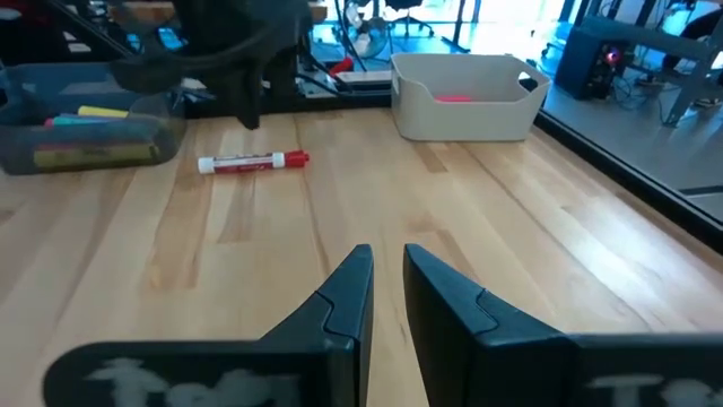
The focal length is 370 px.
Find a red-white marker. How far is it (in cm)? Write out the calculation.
Position in the image: (232, 164)
Edges: (198, 166), (308, 158)
Span in pixels = √((308 − 198)² + (166 − 158)²) = 110 px
Actual span ≈ 12.0 cm
Distance = focal length × actual span ÷ span in pixels = 370 × 12.0 ÷ 110 = 40.4 cm
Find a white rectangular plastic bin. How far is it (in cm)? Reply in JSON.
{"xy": [430, 75], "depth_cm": 56.4}
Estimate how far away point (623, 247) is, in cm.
33.3
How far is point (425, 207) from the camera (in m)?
0.37
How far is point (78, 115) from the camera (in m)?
0.44
